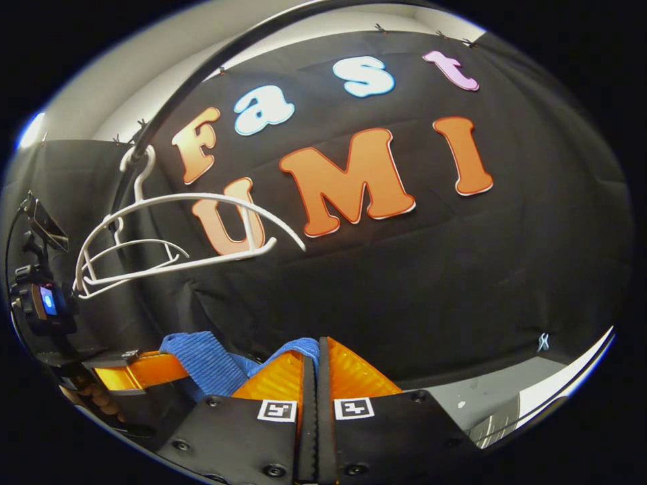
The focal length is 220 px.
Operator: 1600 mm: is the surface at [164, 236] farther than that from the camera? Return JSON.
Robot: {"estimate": false}
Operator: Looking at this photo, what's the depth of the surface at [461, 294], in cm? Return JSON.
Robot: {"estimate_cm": 66.8}
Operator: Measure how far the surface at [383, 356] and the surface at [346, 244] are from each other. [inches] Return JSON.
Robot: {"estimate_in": 24.3}
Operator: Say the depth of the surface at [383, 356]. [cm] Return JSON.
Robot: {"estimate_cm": 82.0}
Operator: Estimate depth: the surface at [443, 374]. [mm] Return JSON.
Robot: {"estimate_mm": 804}
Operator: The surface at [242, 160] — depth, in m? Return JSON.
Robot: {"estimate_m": 0.670}
